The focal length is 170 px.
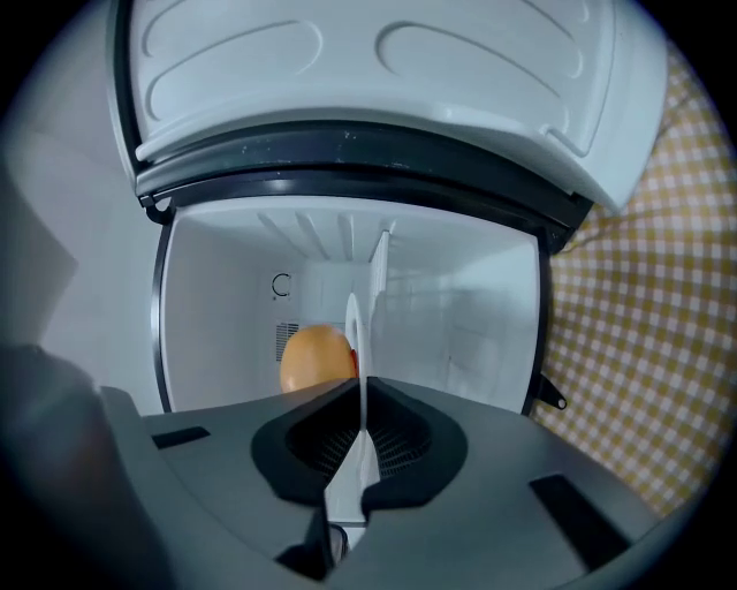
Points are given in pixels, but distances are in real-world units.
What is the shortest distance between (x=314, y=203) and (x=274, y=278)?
0.24 metres

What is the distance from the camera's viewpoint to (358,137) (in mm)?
88

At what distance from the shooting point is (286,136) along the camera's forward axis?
0.271ft

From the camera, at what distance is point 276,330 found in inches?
12.76

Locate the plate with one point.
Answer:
(355,324)

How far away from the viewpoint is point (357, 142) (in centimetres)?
9.0

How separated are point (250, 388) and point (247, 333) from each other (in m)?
0.11

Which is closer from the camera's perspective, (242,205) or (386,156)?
(386,156)

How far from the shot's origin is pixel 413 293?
34.6cm

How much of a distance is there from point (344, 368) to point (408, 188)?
145mm

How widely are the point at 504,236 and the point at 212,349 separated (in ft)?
1.29

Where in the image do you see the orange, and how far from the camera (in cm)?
[314, 356], 12.1 cm

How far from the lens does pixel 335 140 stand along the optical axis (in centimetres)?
8.7

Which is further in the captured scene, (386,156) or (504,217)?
(504,217)

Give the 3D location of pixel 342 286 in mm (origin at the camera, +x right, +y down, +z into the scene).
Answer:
(-48, -10, 337)

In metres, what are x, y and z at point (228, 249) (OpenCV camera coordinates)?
(-0.197, -0.060, 0.207)

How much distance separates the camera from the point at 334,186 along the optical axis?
126 mm

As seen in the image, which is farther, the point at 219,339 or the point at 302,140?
the point at 219,339

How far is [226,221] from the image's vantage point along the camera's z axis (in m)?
0.15
